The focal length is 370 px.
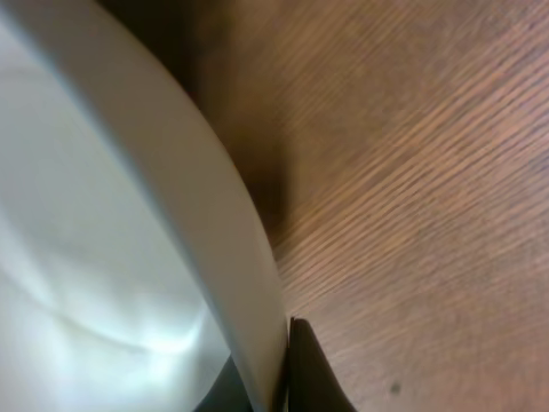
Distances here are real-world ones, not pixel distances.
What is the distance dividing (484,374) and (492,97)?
0.324ft

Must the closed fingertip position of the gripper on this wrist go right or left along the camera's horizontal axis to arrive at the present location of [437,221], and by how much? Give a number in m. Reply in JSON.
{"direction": "right", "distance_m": 0.055}

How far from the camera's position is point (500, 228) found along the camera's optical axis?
11.5cm

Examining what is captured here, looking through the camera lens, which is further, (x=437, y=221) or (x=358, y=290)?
(x=358, y=290)

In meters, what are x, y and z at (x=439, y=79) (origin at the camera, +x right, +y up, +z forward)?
(0.047, 0.036, 0.106)

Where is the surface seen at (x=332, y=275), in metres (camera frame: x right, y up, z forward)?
(0.022, -0.027, 0.144)

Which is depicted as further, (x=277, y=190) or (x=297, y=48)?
(x=277, y=190)

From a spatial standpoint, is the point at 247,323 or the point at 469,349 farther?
the point at 469,349

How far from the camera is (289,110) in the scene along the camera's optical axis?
12.6cm

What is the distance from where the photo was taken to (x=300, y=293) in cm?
15.3

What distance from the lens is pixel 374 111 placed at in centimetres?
11.6

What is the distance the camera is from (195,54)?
0.430 ft

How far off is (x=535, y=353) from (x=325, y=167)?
95mm

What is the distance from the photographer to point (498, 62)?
100 millimetres

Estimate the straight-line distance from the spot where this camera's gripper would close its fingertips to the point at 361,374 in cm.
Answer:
8.1

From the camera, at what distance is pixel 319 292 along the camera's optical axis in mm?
149

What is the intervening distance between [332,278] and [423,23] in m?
0.091

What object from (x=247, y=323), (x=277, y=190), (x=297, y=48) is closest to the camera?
(x=247, y=323)

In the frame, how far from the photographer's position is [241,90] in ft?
0.426

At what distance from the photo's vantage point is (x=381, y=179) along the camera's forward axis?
0.123 m

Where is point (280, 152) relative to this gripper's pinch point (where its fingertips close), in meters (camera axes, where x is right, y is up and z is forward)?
(0.004, 0.054, 0.038)

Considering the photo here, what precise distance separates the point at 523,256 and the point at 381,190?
0.048m

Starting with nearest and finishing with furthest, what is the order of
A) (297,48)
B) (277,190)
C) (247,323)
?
1. (247,323)
2. (297,48)
3. (277,190)

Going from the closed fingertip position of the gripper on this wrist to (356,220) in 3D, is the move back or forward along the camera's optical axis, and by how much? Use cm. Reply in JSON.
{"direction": "forward", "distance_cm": 3.7}

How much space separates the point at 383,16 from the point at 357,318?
107mm

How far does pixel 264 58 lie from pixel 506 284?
0.108m

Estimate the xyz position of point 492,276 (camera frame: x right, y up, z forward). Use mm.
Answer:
(71, -23, 122)
